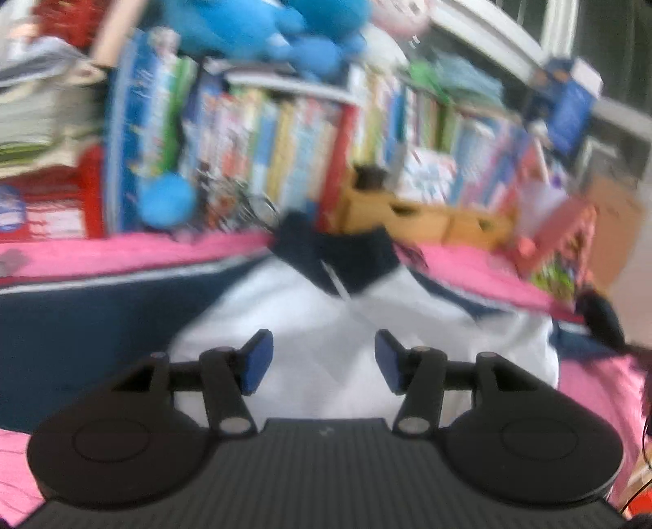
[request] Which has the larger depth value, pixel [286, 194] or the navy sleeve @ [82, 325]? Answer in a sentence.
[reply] Of pixel [286, 194] and the navy sleeve @ [82, 325], the camera is farther from pixel [286, 194].
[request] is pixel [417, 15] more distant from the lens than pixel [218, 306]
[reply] yes
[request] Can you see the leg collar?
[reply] no
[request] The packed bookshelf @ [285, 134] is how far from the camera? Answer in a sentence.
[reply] The packed bookshelf @ [285, 134] has a depth from the camera of 424 mm.
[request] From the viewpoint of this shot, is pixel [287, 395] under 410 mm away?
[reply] yes
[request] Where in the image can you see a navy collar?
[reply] [338, 260]
